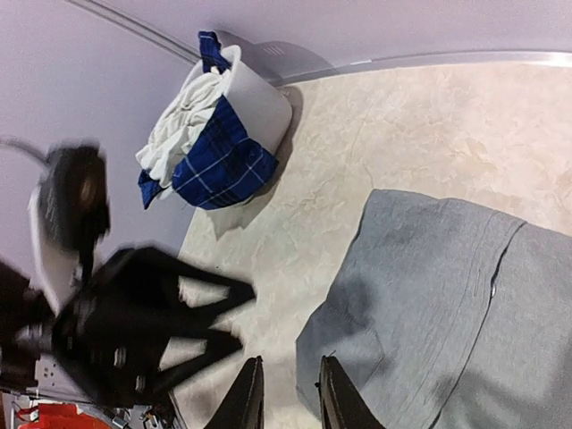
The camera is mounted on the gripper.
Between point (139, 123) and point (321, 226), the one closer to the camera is point (321, 226).
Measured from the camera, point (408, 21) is 300 mm away.
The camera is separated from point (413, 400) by 189 mm.
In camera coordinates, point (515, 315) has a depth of 164 mm.
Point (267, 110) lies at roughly 467 mm from the camera.
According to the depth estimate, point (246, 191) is 468 mm from the camera.
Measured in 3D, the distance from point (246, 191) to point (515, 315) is 392 mm.
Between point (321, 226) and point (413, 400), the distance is 240 mm.
